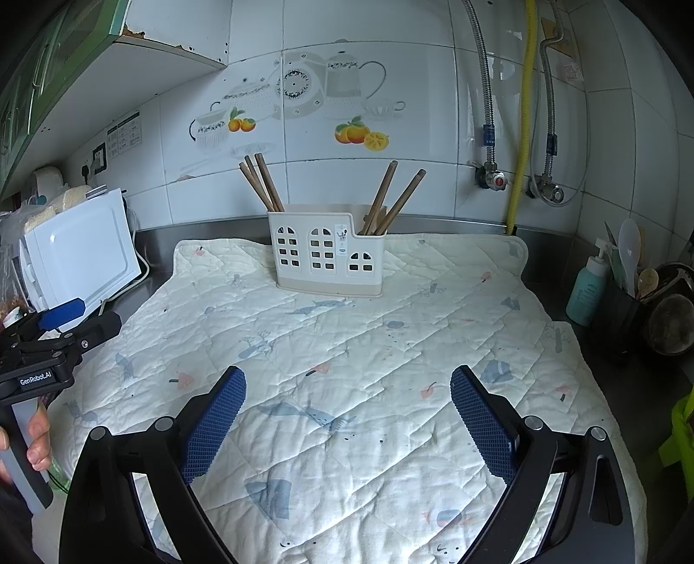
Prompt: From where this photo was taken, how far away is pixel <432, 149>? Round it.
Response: 17 inches

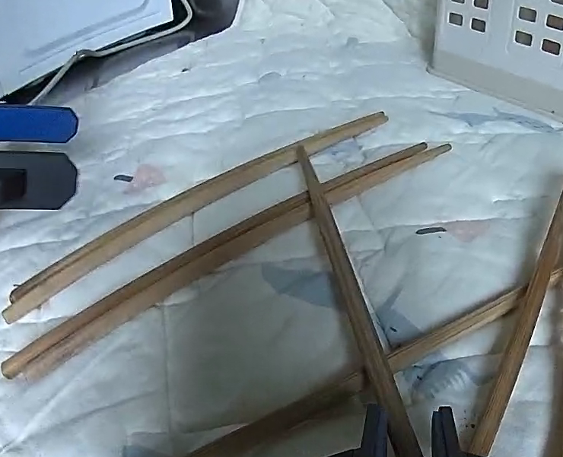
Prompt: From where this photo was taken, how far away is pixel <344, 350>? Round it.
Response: 6 inches

